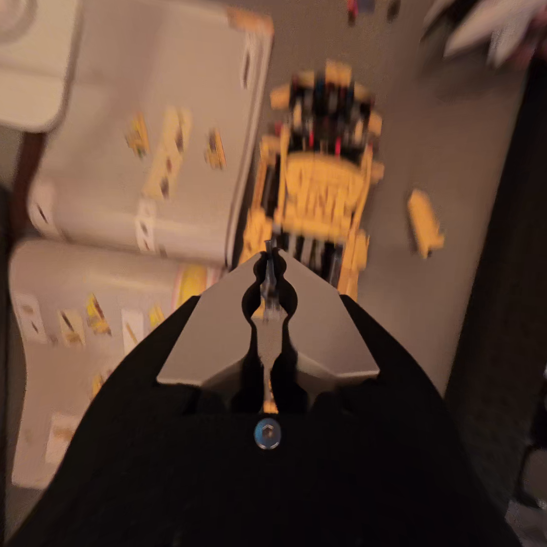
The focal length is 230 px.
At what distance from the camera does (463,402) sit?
26.0cm

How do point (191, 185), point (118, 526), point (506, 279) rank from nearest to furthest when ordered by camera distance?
1. point (118, 526)
2. point (191, 185)
3. point (506, 279)

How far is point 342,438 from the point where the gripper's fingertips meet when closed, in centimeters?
11.6

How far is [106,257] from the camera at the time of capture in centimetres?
21.9

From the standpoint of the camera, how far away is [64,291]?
21.1 centimetres

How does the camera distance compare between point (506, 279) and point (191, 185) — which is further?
point (506, 279)

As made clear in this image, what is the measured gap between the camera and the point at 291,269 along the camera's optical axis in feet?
0.369

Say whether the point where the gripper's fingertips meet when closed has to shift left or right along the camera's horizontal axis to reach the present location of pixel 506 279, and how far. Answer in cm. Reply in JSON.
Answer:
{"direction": "right", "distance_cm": 26.0}

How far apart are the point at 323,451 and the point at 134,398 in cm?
4.8

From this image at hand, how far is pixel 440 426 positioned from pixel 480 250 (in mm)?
308

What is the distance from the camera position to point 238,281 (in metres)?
0.104

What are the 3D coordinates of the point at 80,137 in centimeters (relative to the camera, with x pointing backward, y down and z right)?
(-23.0, -13.6, -19.4)

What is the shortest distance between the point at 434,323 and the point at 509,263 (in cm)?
10.1

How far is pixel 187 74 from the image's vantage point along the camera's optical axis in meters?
0.242

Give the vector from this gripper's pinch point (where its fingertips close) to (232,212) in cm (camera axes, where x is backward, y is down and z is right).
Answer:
(-7.3, -4.6, -4.0)

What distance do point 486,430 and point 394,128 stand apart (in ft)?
1.173

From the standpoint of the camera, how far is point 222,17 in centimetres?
24.2

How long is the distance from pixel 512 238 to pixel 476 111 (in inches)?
5.99

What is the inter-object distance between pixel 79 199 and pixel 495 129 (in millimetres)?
456

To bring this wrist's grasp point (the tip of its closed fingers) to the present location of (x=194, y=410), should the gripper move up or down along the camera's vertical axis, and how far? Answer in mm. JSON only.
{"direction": "down", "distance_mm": 49}

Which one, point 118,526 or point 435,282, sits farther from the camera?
point 435,282

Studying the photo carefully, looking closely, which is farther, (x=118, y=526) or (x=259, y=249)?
(x=259, y=249)

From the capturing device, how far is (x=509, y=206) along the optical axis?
259 mm

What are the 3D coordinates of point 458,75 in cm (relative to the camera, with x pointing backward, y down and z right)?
(-26.2, -22.5, 21.1)

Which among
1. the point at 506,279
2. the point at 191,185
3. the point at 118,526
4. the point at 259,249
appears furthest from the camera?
the point at 506,279

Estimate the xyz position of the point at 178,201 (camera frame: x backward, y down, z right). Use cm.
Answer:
(-22.3, -7.0, -9.2)

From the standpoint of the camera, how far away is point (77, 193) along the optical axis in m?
0.216
